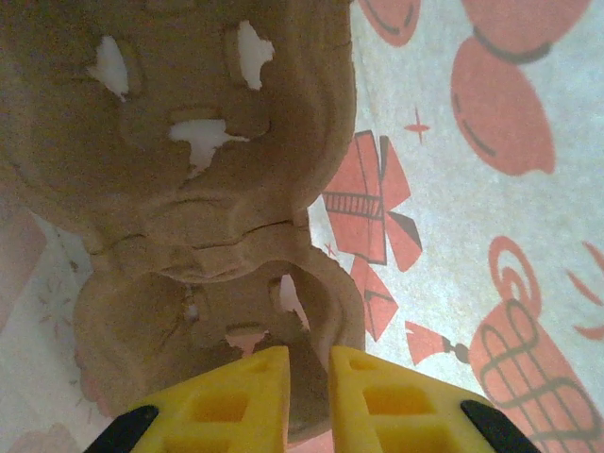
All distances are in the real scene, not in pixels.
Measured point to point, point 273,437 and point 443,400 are 1 inch apart.
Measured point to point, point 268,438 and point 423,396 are 1 inch apart.
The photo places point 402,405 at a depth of 3 inches.
